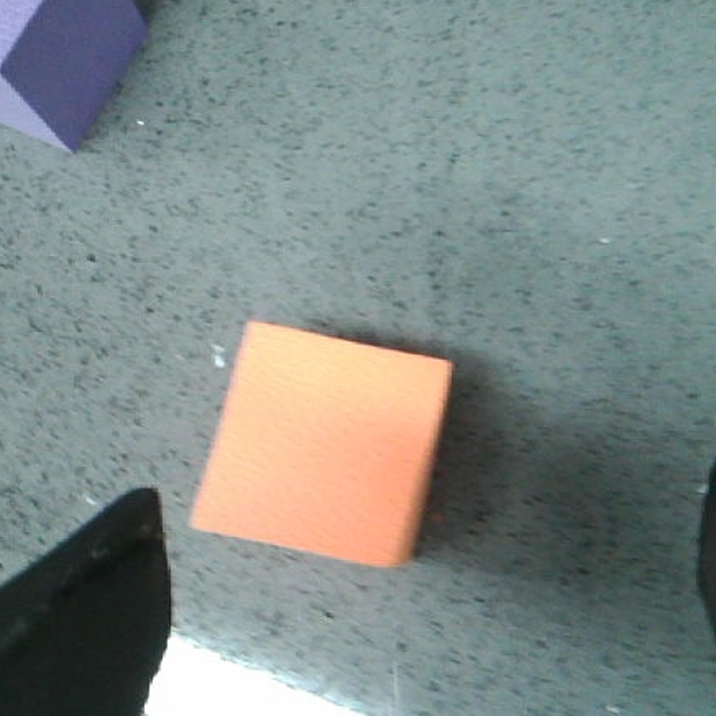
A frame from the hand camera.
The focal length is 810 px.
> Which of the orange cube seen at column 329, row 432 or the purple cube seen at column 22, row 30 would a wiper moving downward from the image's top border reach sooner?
The purple cube.
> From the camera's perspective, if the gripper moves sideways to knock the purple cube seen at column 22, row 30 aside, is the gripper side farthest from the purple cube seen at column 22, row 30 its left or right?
Right.
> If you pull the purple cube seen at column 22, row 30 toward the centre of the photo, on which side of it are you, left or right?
Right.
